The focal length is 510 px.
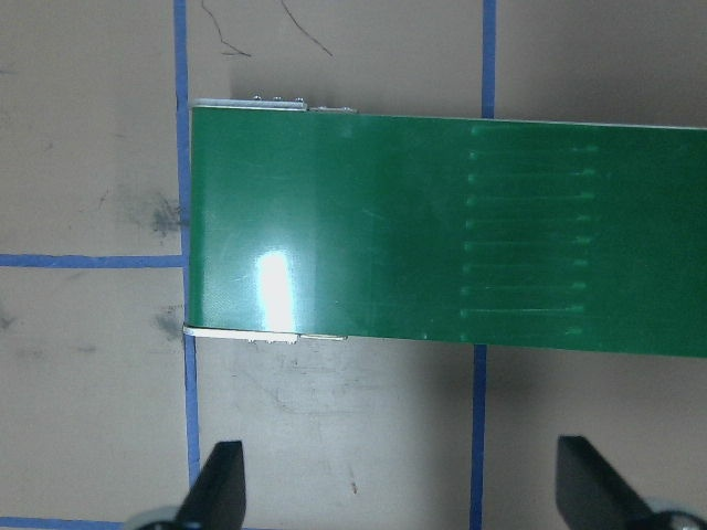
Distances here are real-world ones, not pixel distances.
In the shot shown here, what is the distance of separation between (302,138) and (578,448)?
0.265 metres

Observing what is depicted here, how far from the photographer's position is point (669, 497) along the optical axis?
1.386ft

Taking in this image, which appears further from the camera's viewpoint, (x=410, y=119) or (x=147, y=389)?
(x=147, y=389)

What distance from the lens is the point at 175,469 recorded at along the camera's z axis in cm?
44.2

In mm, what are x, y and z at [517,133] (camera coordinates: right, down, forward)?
(105, -87, 338)

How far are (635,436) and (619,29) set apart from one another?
1.065ft

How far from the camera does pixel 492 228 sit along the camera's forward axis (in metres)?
0.345

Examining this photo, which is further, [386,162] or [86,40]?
[86,40]

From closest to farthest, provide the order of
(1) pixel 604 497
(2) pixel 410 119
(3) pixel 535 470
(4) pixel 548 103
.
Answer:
(1) pixel 604 497, (2) pixel 410 119, (4) pixel 548 103, (3) pixel 535 470

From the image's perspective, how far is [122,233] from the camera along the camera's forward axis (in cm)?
42.5

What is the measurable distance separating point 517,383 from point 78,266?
378mm

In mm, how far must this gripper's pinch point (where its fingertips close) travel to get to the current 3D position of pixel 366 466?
295

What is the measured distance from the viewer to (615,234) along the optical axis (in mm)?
343

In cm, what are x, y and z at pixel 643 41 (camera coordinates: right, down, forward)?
(21.8, -17.1, 38.9)

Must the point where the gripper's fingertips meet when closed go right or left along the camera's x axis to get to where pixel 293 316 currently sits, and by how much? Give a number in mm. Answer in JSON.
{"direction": "left", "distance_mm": 57}

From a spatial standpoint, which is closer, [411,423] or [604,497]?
[604,497]

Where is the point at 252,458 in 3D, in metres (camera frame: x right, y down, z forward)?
(-0.091, 0.167, 0.438)

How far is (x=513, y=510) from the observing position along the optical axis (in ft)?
1.412

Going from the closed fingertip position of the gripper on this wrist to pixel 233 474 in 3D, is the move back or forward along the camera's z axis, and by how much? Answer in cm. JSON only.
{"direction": "back", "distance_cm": 2.7}

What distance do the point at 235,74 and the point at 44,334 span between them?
0.273 m

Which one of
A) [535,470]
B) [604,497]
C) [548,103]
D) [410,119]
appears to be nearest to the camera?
[604,497]

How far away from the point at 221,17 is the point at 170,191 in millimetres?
144

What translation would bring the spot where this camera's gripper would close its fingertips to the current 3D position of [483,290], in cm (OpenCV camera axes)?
(7.3, -4.0, 18.8)

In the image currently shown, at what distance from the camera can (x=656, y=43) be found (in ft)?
1.277

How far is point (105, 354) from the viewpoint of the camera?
43.6 cm

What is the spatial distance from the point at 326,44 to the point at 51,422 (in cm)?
39.7

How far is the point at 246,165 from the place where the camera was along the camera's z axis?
0.346m
